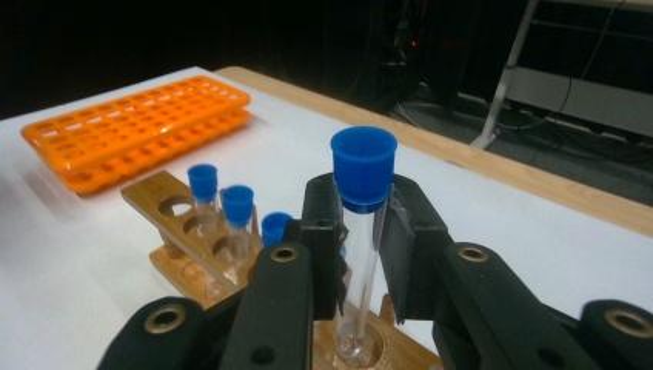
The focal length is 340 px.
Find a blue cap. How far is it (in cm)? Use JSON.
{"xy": [364, 144], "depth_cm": 7.0}
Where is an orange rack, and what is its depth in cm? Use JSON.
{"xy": [102, 142], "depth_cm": 36.2}
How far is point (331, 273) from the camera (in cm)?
7.6
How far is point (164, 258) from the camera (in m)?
0.28
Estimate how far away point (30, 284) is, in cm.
27.3
